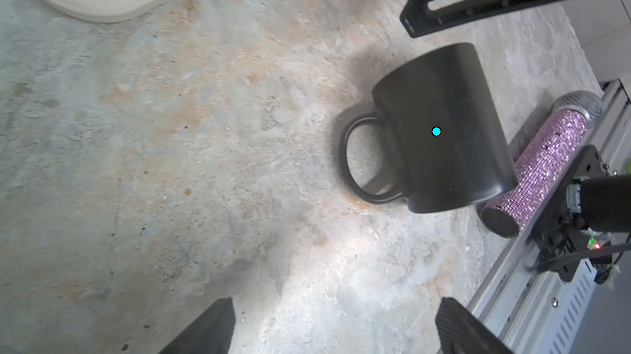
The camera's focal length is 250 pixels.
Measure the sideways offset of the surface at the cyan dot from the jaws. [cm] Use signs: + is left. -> -6.9
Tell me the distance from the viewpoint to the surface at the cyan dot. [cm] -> 17.5
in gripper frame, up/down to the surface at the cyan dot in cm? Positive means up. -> 2.8
